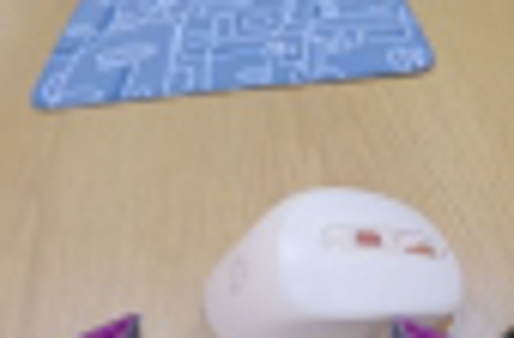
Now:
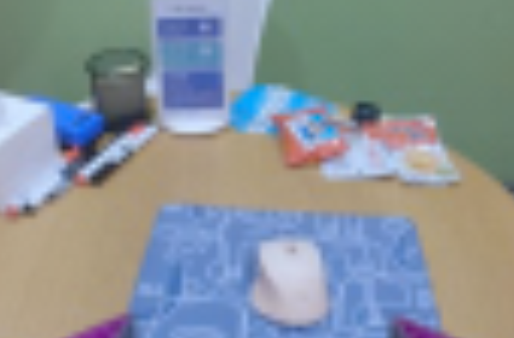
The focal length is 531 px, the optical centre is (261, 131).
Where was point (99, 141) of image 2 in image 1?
out of view
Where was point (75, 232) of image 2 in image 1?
[12, 12]
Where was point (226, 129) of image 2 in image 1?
out of view
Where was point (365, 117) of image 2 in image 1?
out of view
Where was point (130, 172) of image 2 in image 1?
out of view
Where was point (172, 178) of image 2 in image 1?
out of view
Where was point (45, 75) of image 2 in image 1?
out of view
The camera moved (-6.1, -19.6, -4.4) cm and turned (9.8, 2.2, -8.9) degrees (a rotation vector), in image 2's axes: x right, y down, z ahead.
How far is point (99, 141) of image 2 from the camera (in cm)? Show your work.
Match in image 1: out of view, so can't triangulate
Depth ~ 71.9 cm
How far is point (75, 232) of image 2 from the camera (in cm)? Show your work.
Match in image 1: (12, 12)
Lens distortion: too large to triangulate
Depth ~ 56.7 cm
